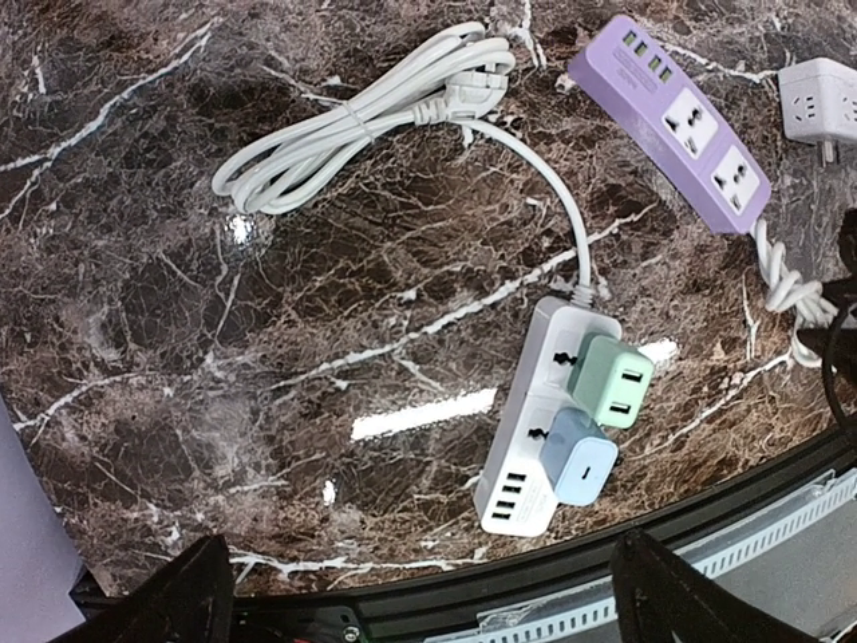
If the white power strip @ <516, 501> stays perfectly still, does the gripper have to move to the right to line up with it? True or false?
True.

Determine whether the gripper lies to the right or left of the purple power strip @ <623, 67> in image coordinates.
Left.

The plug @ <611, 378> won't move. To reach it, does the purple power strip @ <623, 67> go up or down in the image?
Down.

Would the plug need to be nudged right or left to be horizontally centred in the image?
Left.

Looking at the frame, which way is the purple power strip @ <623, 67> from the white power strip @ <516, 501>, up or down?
Up.

